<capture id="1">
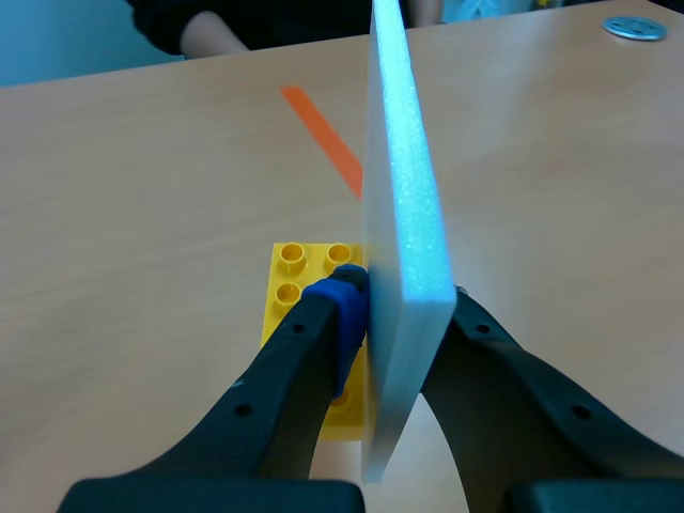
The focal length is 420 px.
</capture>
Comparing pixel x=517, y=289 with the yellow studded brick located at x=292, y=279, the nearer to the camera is the yellow studded brick located at x=292, y=279.
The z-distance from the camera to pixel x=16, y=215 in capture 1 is 27.4 centimeters.
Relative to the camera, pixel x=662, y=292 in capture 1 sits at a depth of 24.5 centimeters.
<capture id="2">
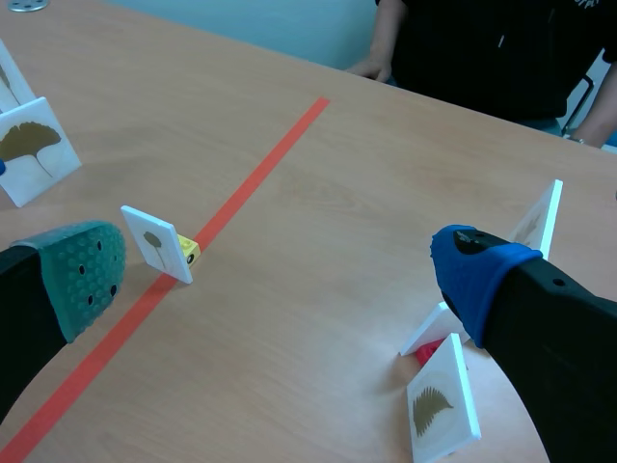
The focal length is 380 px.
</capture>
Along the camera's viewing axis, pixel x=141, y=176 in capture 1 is 30.3 centimeters out.
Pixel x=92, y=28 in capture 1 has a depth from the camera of 73.4 centimeters.
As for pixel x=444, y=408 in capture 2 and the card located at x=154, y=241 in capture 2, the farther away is the card located at x=154, y=241 in capture 2.
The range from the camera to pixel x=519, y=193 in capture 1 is 30.0 centimeters.
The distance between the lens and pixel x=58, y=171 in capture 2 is 46.4 centimeters.
